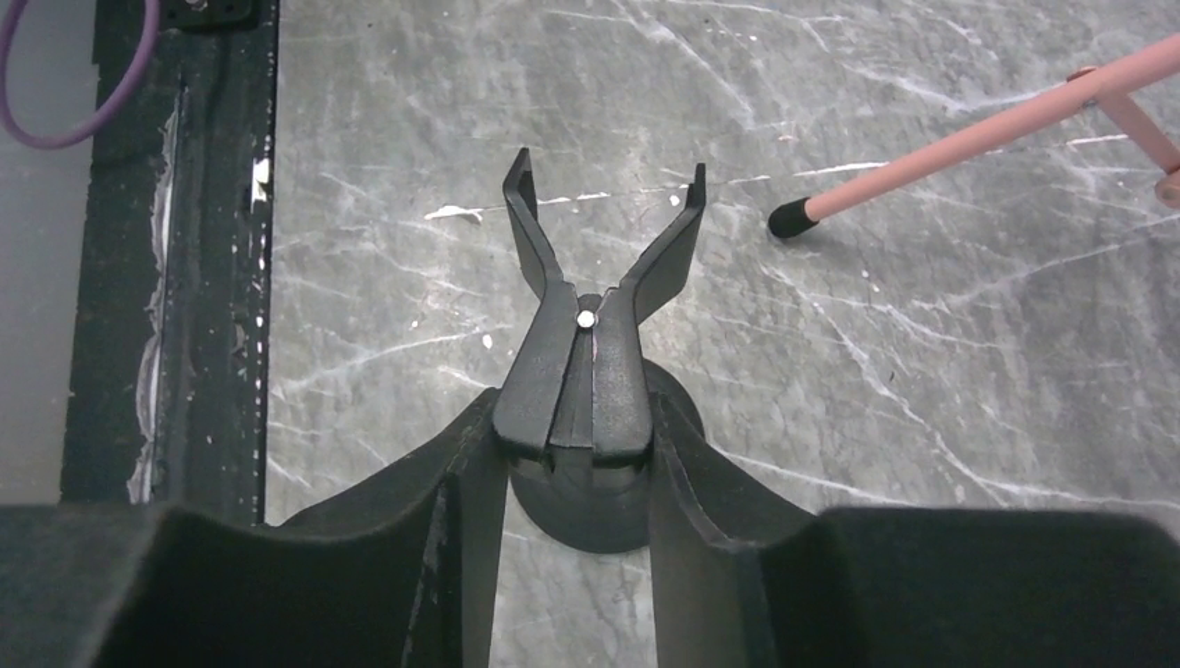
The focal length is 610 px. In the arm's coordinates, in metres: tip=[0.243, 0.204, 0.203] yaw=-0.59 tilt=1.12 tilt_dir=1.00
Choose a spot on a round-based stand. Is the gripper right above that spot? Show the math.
Round-based stand: pixel (596, 525)
Going straight down, the gripper lands at: (577, 407)
Offset right in the picture ~ -0.006 m (as if seen from straight overhead; perspective puts the point's pixel right of the landing spot)
Offset up in the picture ~ -0.040 m
Picture right, in the arm's axes = (cos(yaw), sin(yaw)) = (cos(-0.59), sin(-0.59)) = (0.831, -0.556)
Picture up, in the arm's axes = (-sin(yaw), cos(yaw)) = (0.556, 0.831)
Move = offset right * picture right + offset up * picture up = -0.006 * (0.831, -0.556) + (-0.040) * (0.556, 0.831) = (-0.027, -0.030) m
Target = tip + move = (0.243, 0.204) + (-0.027, -0.030) = (0.216, 0.174) m
Distance to move = sqrt((-0.027)**2 + (-0.030)**2) = 0.040 m
Lined up (within 0.02 m)? 0.040 >= 0.02, so no
